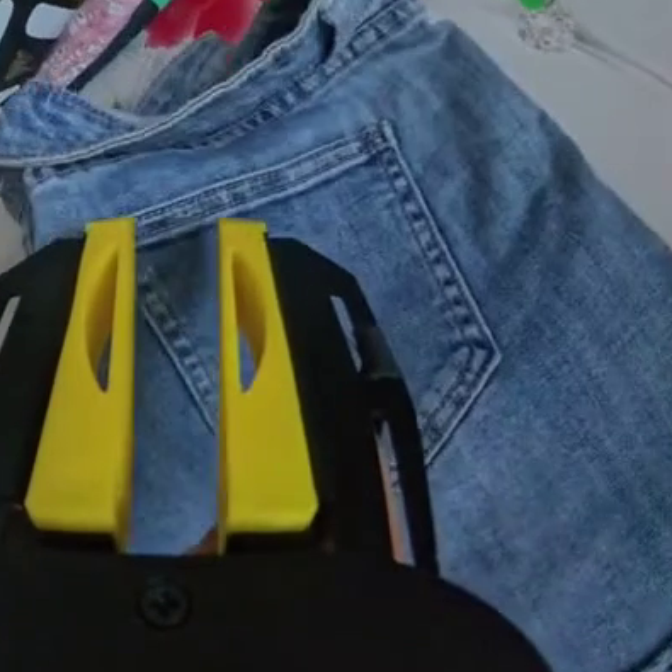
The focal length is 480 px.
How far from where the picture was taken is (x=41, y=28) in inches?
13.74

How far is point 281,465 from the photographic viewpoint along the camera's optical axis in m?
0.073

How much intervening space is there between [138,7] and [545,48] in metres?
0.401

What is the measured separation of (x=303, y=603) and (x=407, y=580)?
0.014 meters

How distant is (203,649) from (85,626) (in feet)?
0.043

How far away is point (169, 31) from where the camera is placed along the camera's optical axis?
42.1 cm

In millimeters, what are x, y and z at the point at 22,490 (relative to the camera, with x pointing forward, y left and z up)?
(57, 42, -24)

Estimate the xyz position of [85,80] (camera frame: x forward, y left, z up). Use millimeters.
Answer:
(436, 268, 289)

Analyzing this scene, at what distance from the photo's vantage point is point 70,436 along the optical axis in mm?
65

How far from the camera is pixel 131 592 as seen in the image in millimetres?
49

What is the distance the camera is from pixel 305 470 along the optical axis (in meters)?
0.073

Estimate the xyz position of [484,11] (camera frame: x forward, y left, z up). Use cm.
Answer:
(32.9, -13.7, 23.6)

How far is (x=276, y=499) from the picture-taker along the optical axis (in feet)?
0.226

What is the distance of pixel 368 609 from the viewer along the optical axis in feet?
0.186

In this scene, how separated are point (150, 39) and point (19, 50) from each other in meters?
0.148

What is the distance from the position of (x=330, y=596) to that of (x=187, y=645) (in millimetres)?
17

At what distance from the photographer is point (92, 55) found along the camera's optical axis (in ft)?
1.341
